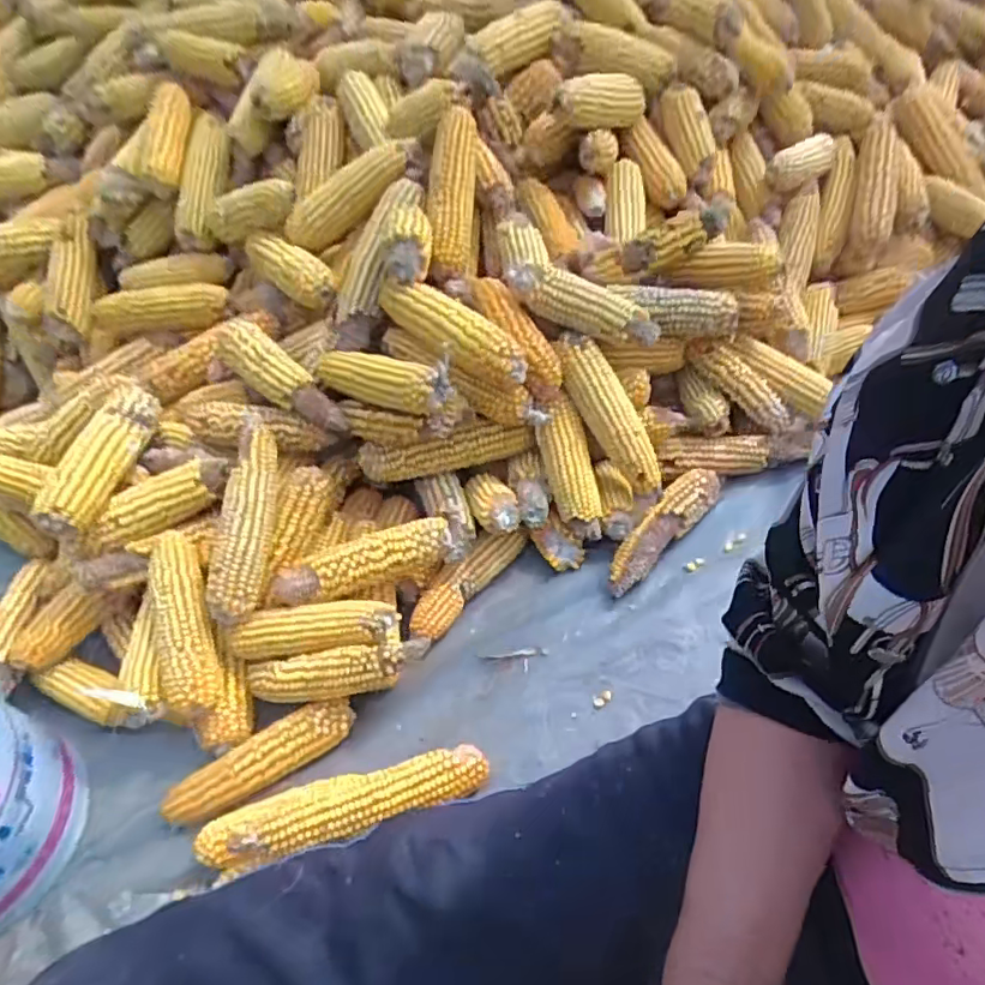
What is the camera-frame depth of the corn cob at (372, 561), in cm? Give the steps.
Opposite edges: (270, 591), (452, 540)
Real size across the view ~ 19.0 cm
Size in the image = sqrt((452 - 270)**2 + (591 - 540)**2) = 189 px
Focal length ~ 680 px
Depth = focal length * real size / size in the image = 680 * 19.0 / 189 = 68.4 cm
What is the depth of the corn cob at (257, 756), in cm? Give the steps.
Opposite edges: (166, 819), (352, 707)
Real size across the view ~ 21.5 cm
Size in the image = sqrt((352 - 166)**2 + (819 - 707)**2) = 217 px
Depth = focal length * real size / size in the image = 680 * 21.5 / 217 = 67.4 cm
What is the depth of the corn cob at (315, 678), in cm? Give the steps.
Opposite edges: (248, 690), (402, 662)
Real size across the view ~ 15.3 cm
Size in the image = sqrt((402 - 248)**2 + (690 - 662)**2) = 157 px
Depth = focal length * real size / size in the image = 680 * 15.3 / 157 = 66.3 cm
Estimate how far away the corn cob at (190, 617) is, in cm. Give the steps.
Opposite edges: (172, 530), (196, 723)
Real size across the view ~ 19.3 cm
Size in the image = sqrt((196 - 172)**2 + (723 - 530)**2) = 194 px
Depth = focal length * real size / size in the image = 680 * 19.3 / 194 = 67.6 cm
